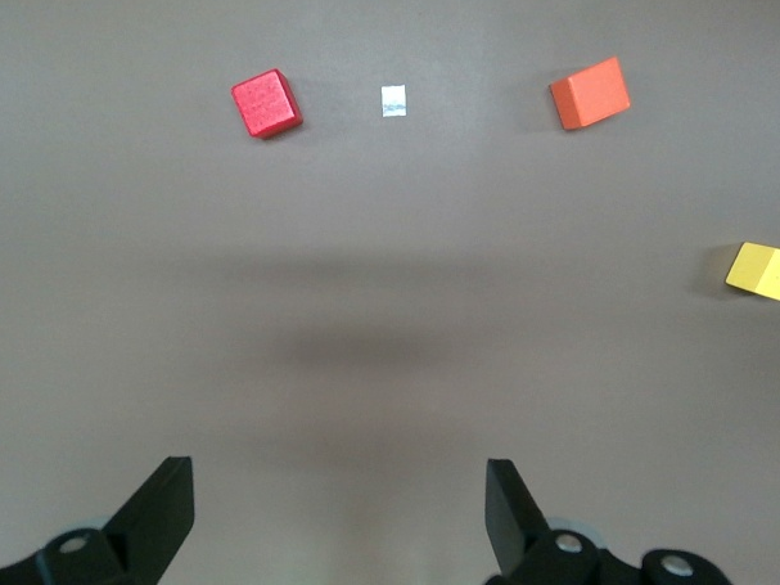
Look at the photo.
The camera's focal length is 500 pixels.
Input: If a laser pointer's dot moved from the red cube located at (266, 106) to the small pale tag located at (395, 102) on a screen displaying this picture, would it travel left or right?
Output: Right.
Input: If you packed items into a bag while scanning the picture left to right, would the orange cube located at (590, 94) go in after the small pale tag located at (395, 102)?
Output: Yes.
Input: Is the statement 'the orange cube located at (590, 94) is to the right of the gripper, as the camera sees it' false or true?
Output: True.
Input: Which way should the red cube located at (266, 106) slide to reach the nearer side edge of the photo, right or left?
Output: Left.
